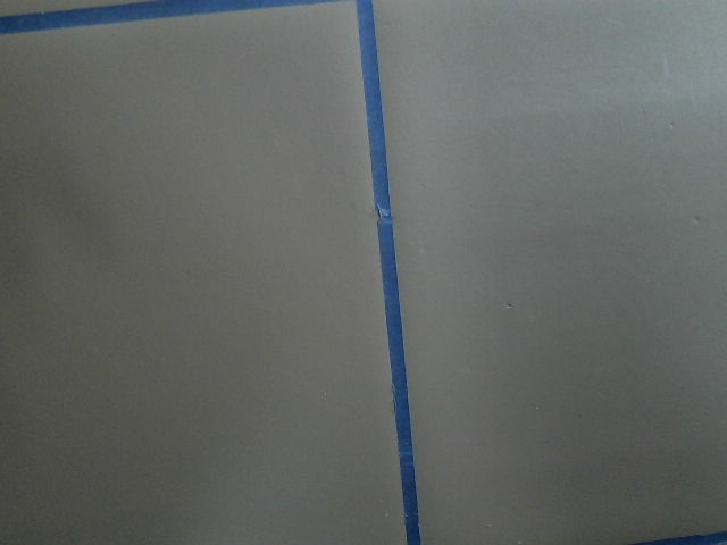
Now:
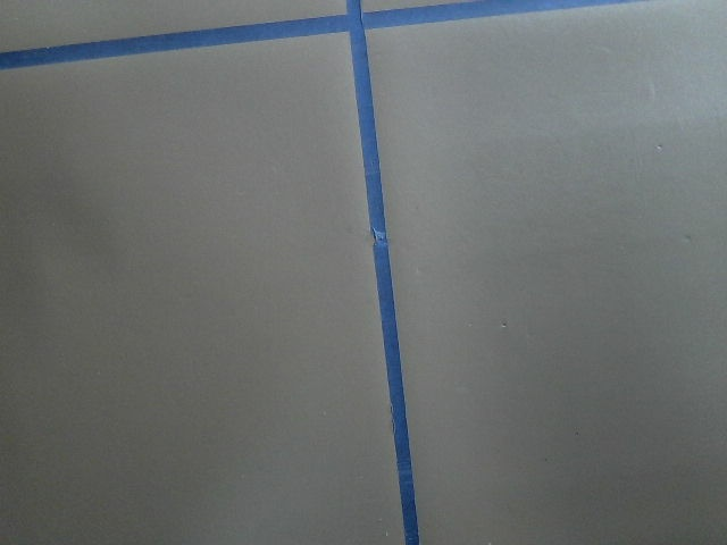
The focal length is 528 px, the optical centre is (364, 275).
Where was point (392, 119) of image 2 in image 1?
[398, 92]
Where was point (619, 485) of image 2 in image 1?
[622, 468]
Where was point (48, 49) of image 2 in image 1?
[43, 14]
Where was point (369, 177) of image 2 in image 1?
[374, 152]
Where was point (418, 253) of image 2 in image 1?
[423, 231]
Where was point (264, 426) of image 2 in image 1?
[263, 405]
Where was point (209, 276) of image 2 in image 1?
[209, 252]
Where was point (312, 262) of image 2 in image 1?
[315, 239]
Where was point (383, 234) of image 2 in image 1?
[387, 211]
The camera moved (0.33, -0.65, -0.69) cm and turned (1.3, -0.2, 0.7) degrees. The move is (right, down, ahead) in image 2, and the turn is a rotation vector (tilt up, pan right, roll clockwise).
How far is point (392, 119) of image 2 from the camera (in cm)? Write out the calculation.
In image 1: (398, 92)
Lens distortion: small
Without the rotation = (398, 92) rotated by (-1.3, 0.2, -0.7) degrees = (397, 105)
Shift in y = 105 - 119 = -14 px
Pixels from centre = 105 - 275 = -170 px
Depth = (focal length * move down - pixels from centre * move ahead) / shift = (528 * (-0.65) - (-170) * (-0.69)) / (-14) = (-343.2 - 117.3) / (-14) = -460.5 / (-14) = 32.9 cm
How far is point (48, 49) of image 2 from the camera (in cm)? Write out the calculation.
In image 1: (43, 14)
Lens distortion: small
Without the rotation = (43, 14) rotated by (-1.3, 0.2, -0.7) degrees = (46, 33)
Shift in y = 33 - 49 = -16 px
Pixels from centre = 33 - 275 = -242 px
Depth = (focal length * move down - pixels from centre * move ahead) / shift = (528 * (-0.65) - (-242) * (-0.69)) / (-16) = (-343.2 - 166.98) / (-16) = -510.18 / (-16) = 31.9 cm
